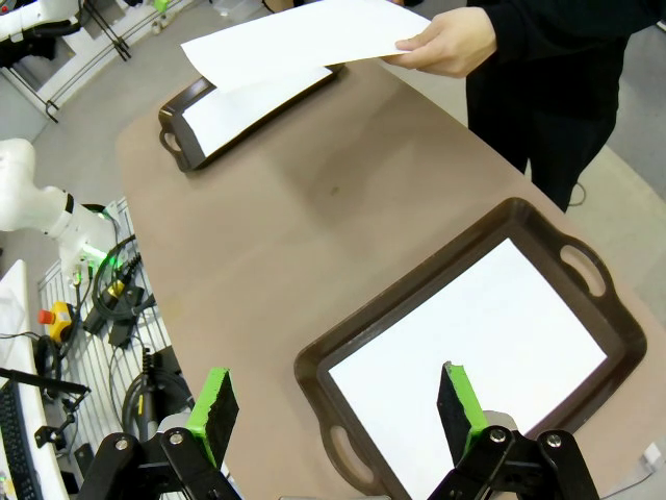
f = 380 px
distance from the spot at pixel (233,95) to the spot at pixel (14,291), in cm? 93.8 cm
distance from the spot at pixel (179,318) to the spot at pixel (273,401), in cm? 21.7 cm
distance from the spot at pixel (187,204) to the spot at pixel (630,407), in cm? 78.5 cm
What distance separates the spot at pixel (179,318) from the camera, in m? 0.577 m
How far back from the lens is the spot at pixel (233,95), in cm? 76.7 cm
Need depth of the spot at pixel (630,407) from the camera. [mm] 344 mm
